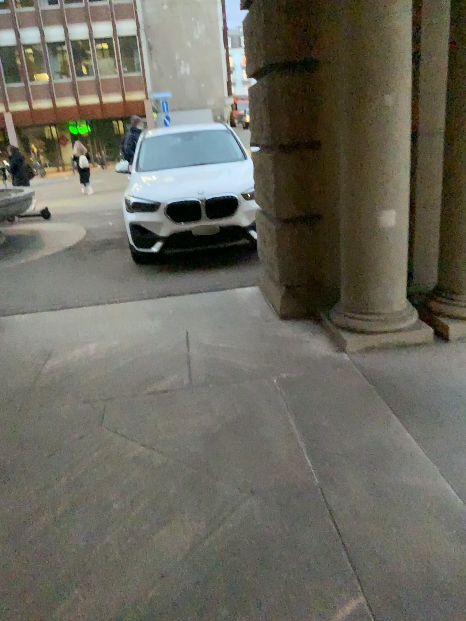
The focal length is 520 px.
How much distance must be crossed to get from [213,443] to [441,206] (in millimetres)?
2257

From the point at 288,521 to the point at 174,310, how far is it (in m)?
2.62

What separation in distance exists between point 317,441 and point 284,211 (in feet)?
6.19

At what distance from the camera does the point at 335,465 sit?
2.24 metres

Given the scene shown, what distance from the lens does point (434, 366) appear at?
3039mm

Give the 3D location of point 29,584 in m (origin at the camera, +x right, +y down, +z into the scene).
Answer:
(-0.69, 0.96, 1.77)

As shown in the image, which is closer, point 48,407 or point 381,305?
point 48,407

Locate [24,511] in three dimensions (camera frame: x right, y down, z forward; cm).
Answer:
(-85, 85, 212)

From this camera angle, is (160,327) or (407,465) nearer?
(407,465)

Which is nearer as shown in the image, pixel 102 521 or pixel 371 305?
pixel 102 521

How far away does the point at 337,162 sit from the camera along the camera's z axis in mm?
3439

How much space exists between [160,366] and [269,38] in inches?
91.3

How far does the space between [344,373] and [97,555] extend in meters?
1.72

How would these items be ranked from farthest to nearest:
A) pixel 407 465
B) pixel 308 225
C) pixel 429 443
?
pixel 308 225 → pixel 429 443 → pixel 407 465

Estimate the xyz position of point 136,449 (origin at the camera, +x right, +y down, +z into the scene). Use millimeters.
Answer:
(-459, 694, 2471)

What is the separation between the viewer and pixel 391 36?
2871 mm

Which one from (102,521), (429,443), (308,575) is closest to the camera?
(308,575)

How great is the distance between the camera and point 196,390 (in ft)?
9.79

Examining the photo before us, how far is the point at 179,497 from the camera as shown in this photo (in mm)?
2127

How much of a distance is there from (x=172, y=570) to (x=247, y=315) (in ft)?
8.13

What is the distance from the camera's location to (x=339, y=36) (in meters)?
3.20

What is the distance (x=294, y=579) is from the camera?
1.70m

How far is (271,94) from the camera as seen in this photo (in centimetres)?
356
